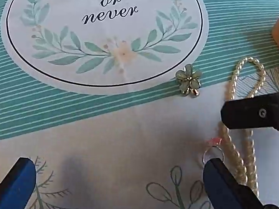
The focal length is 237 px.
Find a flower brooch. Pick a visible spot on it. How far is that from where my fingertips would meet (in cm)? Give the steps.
Where the fingertips would meet: pixel (116, 160), depth ≈ 13.1 cm
Flower brooch: pixel (190, 78), depth ≈ 16.5 cm
Forward = object depth - fingertip depth = 16.5 - 13.1 = 3.4 cm
Right of the fingertips ≈ 5.3 cm
Down from the fingertips ≈ -4.9 cm
Total distance = √(forward² + right² + down²) = √(3.4² + 5.3² + (-4.9)²) = 8.0 cm
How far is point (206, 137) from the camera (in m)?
0.157
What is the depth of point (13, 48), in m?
0.186
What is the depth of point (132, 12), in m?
0.210
